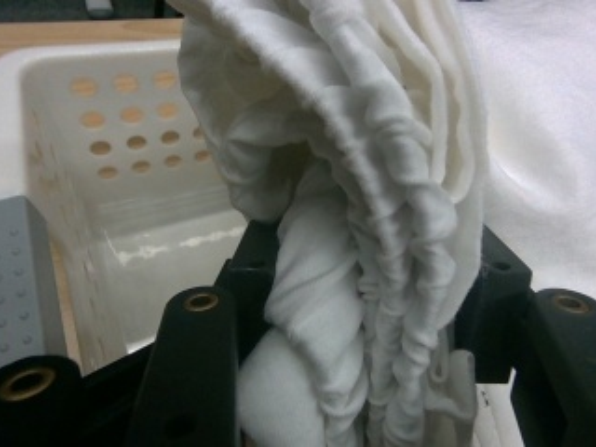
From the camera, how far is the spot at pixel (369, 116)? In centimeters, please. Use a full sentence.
From where the picture was taken, the spot at pixel (369, 116) is about 6.1cm away.
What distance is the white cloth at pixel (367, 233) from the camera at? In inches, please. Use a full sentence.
The camera sees the white cloth at pixel (367, 233) at a depth of 3.0in.
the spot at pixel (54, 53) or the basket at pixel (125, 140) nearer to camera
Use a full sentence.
The nearer to the camera, of the spot at pixel (54, 53) and the basket at pixel (125, 140), is the spot at pixel (54, 53).
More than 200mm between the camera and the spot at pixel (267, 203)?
Nope.
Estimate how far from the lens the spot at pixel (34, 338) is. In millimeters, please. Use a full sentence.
The camera is separated from the spot at pixel (34, 338) by 95mm.
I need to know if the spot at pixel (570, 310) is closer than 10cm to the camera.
Yep.
